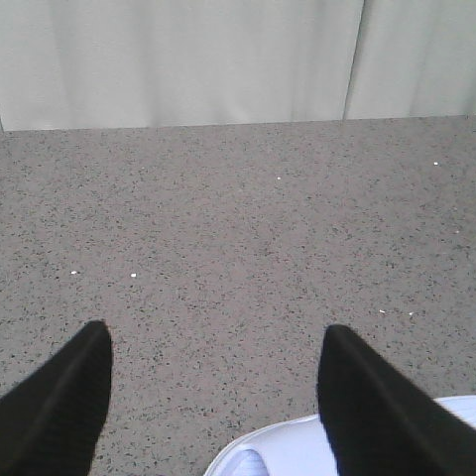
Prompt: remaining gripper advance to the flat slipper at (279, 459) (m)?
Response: 0.125 metres

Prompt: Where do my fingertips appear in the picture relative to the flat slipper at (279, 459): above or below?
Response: above

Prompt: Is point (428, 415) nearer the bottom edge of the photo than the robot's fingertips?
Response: yes

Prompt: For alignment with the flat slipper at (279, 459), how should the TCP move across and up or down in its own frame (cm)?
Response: right 3.7 centimetres, then down 16.4 centimetres

